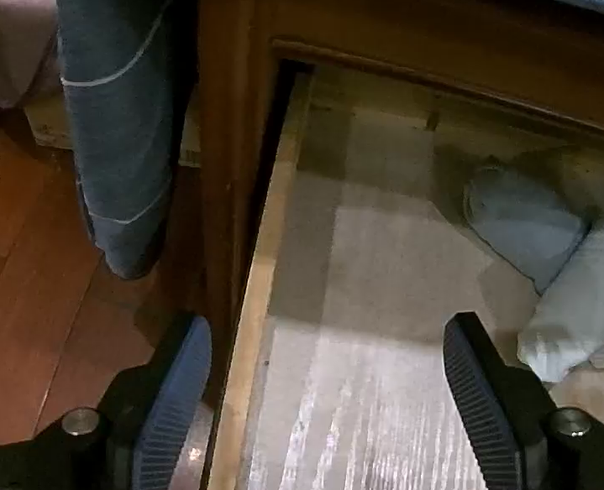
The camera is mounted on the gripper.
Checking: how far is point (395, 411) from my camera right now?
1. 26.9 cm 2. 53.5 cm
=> 1
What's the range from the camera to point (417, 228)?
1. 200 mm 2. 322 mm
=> 2
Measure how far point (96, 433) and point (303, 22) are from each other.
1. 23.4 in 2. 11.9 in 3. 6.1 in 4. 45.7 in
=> 3
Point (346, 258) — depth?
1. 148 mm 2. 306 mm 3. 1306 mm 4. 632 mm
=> 2
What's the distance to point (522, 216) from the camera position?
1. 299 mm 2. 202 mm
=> 1
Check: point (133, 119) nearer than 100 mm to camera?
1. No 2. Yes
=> 1
